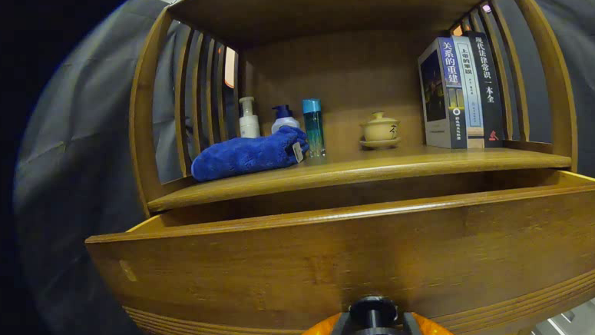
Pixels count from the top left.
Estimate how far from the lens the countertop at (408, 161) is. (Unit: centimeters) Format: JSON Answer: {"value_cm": 25.4}
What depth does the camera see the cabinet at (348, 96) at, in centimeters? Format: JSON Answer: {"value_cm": 59.3}
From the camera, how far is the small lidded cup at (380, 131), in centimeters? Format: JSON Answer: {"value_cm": 49.0}
